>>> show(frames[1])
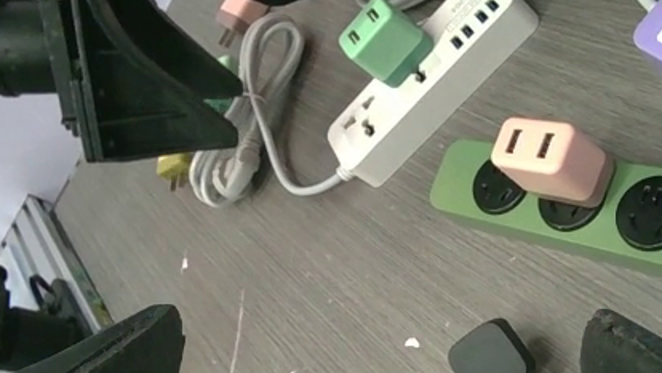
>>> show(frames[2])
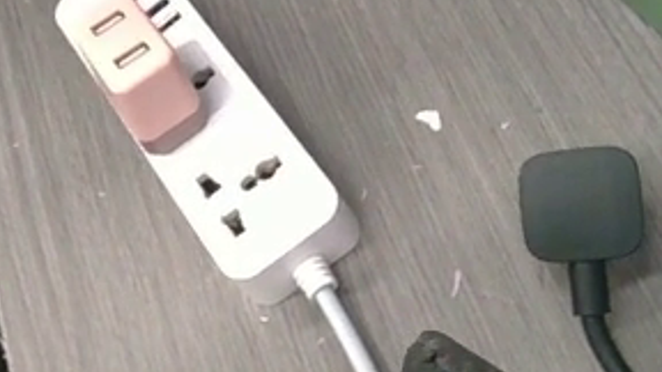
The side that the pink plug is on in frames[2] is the left.
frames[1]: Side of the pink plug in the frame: right.
